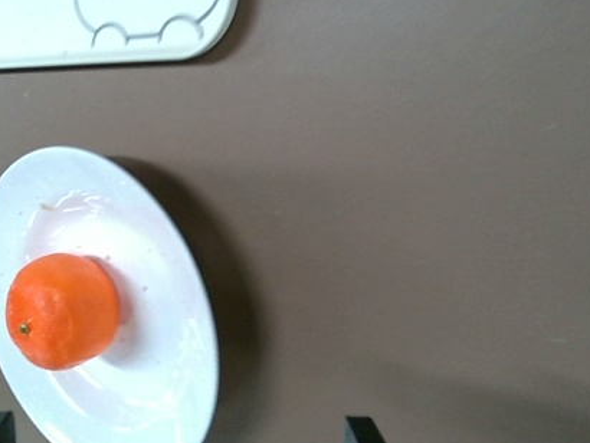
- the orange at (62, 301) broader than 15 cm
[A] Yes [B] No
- [B] No
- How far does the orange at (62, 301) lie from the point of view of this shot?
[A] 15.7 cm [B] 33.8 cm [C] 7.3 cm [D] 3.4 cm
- [B] 33.8 cm
